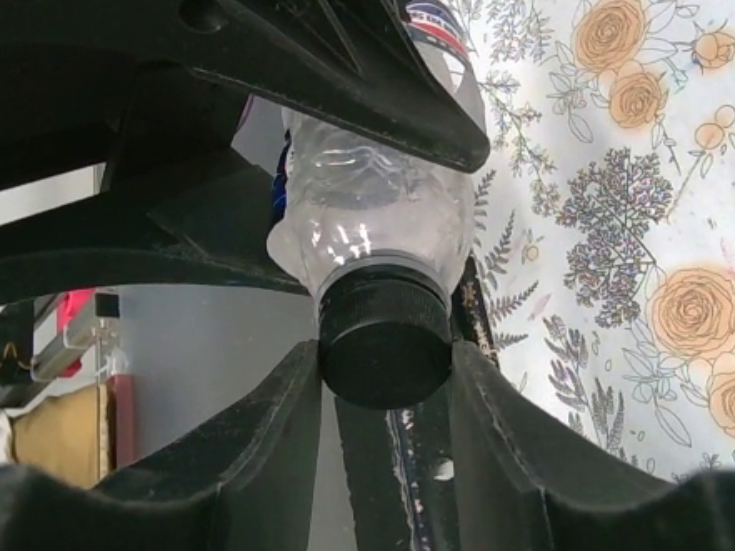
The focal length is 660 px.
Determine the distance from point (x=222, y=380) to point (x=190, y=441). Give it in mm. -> 507 mm.
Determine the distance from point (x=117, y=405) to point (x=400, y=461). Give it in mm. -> 420 mm.
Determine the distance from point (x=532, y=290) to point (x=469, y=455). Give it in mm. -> 255 mm.
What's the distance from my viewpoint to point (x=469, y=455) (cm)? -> 9.5 cm.
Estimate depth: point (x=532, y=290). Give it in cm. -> 33.9 cm.
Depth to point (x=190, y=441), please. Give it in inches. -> 3.5 in.
